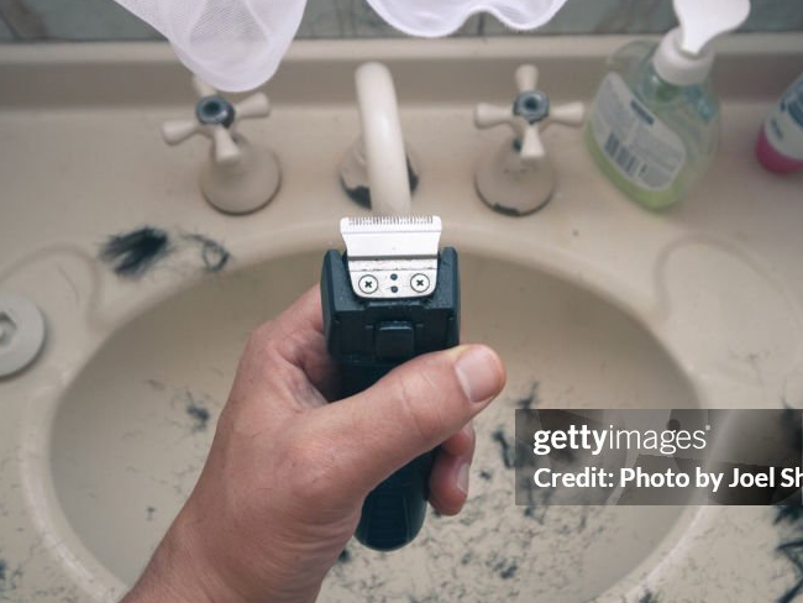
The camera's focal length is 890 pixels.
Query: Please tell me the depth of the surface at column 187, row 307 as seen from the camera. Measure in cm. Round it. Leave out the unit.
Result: 56
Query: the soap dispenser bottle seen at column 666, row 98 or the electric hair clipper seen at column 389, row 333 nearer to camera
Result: electric hair clipper
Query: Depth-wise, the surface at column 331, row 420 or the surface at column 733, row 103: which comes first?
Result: surface at column 331, row 420
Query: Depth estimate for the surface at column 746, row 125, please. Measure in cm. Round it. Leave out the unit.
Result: 59
